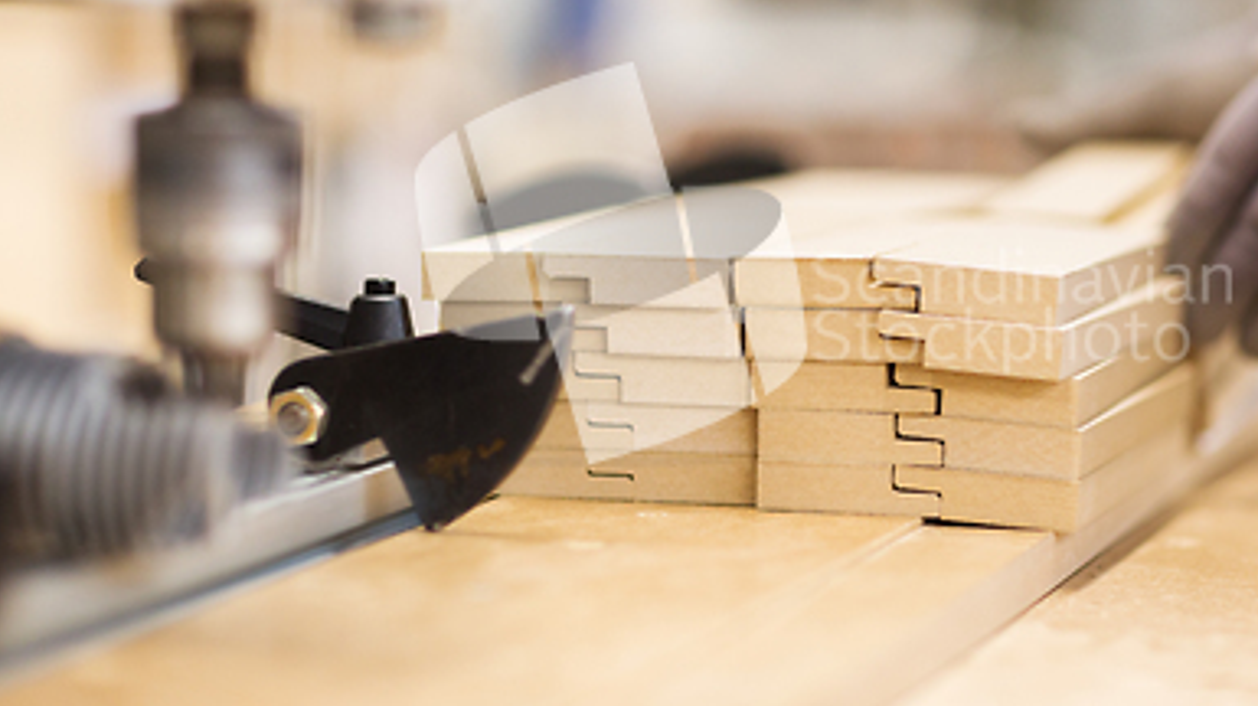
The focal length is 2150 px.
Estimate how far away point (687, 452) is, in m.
0.77
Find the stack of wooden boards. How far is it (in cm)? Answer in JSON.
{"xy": [870, 341], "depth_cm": 74.4}
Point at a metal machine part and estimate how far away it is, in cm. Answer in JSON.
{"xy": [217, 204], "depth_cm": 70.9}
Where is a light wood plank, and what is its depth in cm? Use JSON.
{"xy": [1213, 606], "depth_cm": 71.9}
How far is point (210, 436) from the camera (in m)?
0.55
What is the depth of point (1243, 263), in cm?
90.9
